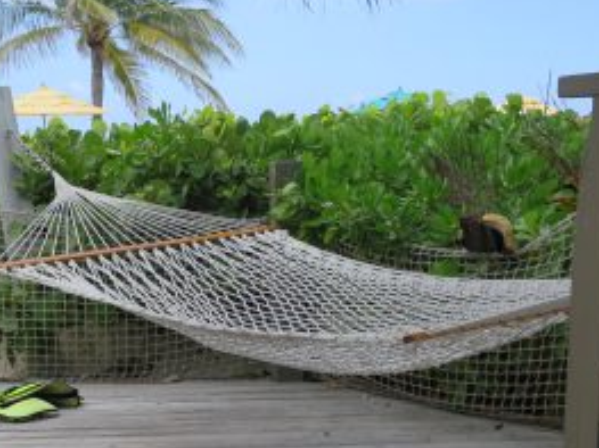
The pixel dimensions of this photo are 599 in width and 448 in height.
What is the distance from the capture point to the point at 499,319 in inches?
96.5

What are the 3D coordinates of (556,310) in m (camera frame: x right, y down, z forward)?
(0.55, 0.19, 2.42)

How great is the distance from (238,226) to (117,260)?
16.3 inches

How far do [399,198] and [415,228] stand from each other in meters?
0.11

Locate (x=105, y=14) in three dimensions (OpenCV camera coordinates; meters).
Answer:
(-3.79, -4.10, 21.58)

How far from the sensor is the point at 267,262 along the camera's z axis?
10.5 feet

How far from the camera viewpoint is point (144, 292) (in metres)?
3.06

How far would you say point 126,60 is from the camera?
925 inches

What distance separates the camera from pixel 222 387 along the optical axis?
364 cm

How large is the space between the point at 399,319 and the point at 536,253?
0.60 metres

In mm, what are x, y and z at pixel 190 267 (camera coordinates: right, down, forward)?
(-321, 127, 3226)

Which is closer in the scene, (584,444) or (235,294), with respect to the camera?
(584,444)

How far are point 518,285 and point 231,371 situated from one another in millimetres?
1348

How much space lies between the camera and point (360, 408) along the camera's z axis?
3314 mm

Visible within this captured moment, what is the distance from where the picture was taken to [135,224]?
343 centimetres

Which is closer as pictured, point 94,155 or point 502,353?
point 502,353

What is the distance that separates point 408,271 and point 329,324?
48 centimetres

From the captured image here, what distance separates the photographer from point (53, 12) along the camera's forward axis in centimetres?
2246

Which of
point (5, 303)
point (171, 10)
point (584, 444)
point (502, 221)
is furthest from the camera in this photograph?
point (171, 10)

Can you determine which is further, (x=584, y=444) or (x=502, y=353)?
(x=502, y=353)

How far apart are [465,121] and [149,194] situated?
48.9 inches

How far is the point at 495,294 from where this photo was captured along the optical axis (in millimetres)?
2752

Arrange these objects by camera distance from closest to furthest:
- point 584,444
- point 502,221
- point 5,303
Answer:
point 584,444 → point 502,221 → point 5,303
